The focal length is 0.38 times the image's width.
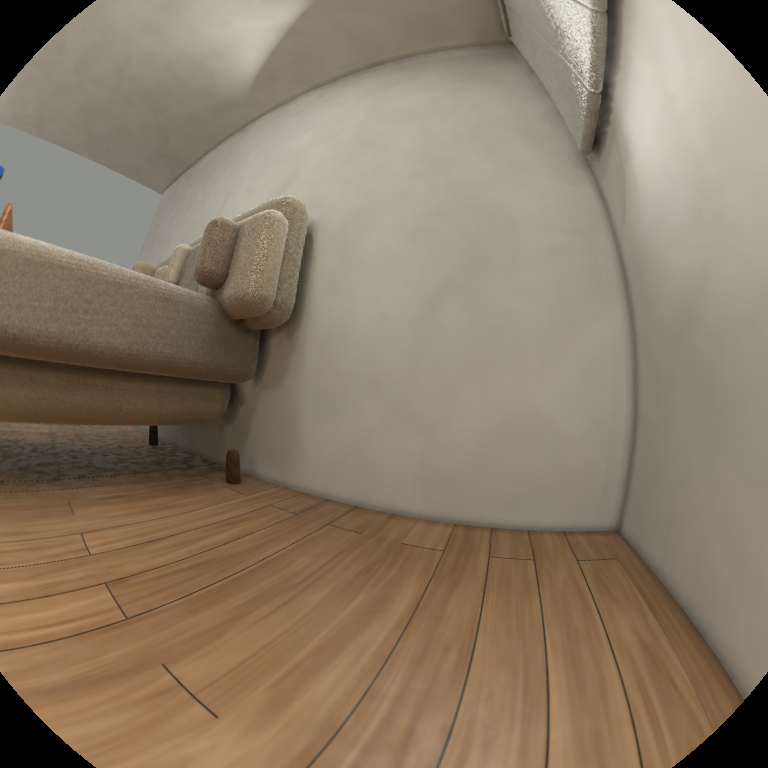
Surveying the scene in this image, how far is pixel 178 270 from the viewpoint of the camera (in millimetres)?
1069

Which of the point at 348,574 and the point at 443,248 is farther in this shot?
the point at 443,248

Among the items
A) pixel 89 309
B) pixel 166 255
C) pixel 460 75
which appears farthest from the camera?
pixel 166 255

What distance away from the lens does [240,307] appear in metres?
0.90

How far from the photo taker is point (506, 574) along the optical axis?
1.711 feet

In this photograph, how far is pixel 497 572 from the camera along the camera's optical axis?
0.54 metres

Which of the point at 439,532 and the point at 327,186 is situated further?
the point at 327,186

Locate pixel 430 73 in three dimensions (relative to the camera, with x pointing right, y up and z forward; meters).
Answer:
(0.287, 1.915, 1.022)

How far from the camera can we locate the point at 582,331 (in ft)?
2.43

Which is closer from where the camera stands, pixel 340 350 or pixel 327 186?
pixel 340 350

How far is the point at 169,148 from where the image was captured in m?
1.68

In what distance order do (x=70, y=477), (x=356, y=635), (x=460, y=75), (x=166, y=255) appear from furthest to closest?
1. (x=166, y=255)
2. (x=460, y=75)
3. (x=70, y=477)
4. (x=356, y=635)

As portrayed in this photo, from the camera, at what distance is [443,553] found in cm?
64.7

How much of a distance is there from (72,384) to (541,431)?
4.728 feet

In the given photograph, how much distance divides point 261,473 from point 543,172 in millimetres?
1732

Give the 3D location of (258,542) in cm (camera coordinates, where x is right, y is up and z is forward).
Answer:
(-32.2, -40.7, 61.8)

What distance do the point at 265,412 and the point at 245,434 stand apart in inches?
6.87

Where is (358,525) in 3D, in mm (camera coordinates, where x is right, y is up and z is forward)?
(-78, -433, 811)

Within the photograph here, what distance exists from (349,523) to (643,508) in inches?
34.45

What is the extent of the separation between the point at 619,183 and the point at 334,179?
4.032 ft

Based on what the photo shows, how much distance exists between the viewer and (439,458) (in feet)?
2.91

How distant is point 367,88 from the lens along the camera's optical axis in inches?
46.71

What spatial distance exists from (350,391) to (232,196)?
5.563 feet
